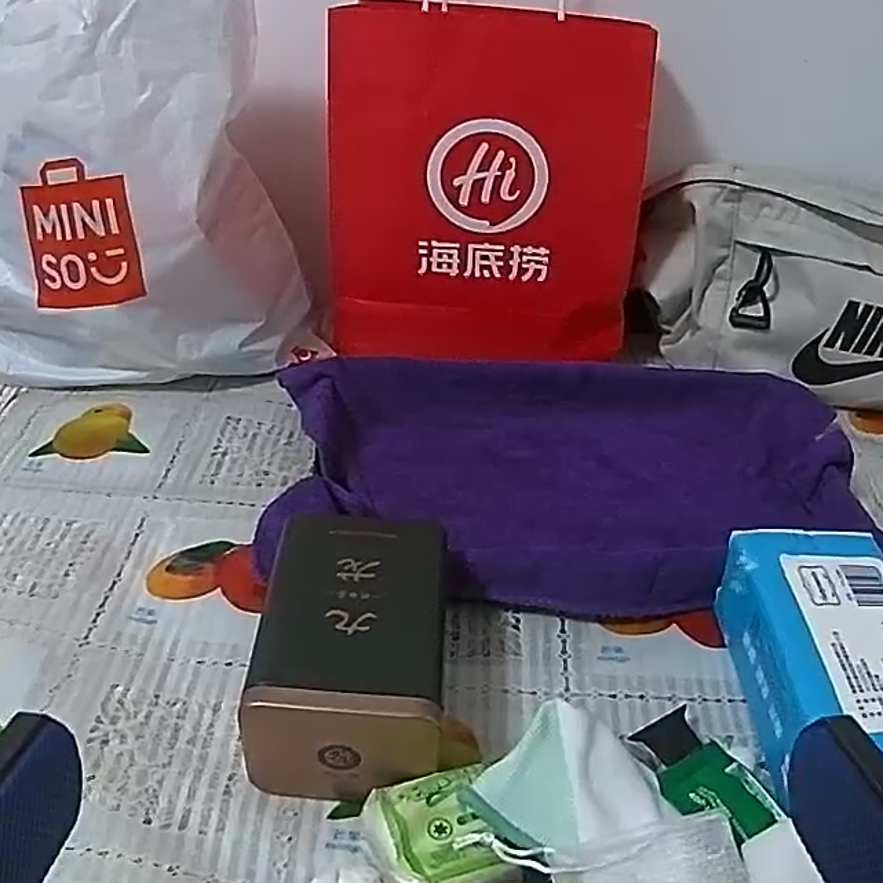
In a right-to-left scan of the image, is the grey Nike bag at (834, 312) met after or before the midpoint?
Before.
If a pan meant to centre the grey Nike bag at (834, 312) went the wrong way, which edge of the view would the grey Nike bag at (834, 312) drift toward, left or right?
Right.
